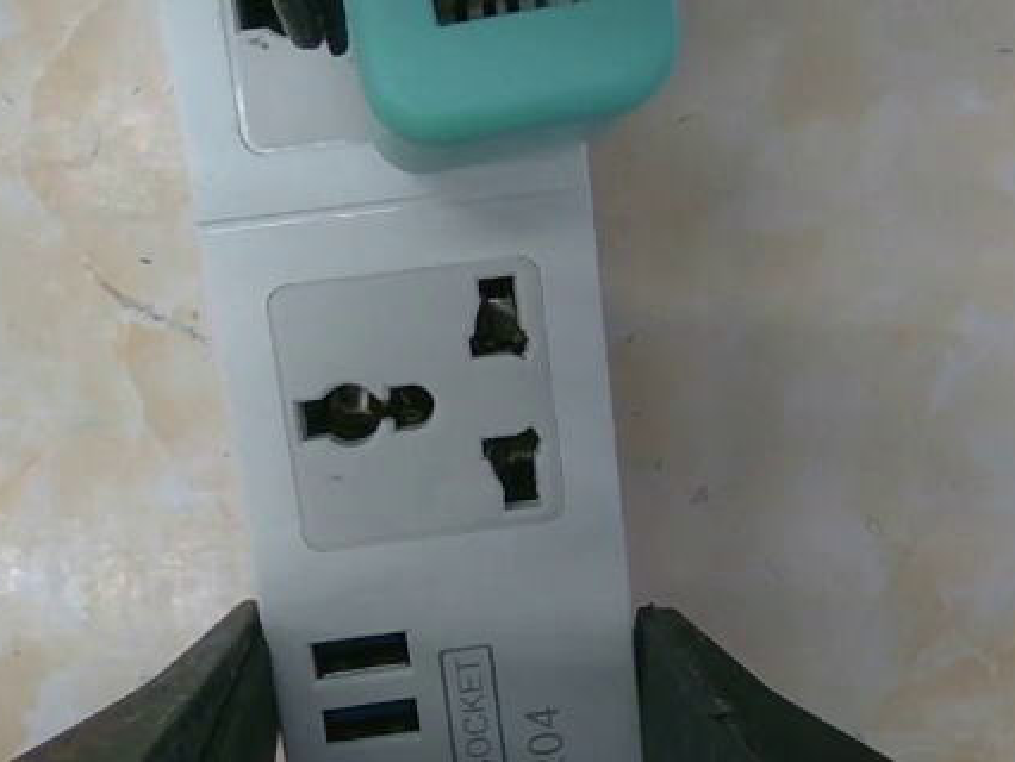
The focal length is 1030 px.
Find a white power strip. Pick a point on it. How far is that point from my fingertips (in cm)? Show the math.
Where the fingertips would meet: pixel (471, 625), depth ≈ 14.9 cm
White power strip: pixel (403, 284), depth ≈ 12.7 cm
Forward = object depth − fingertip depth = 12.7 − 14.9 = -2.2 cm
Right of the fingertips ≈ -0.8 cm
Down from the fingertips ≈ -4.5 cm
Straight-line distance = √(forward² + right² + down²) = √((-2.2)² + (-0.8)² + (-4.5)²) = 5.1 cm
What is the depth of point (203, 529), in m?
0.163
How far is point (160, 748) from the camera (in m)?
0.092
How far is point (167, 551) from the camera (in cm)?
16.3
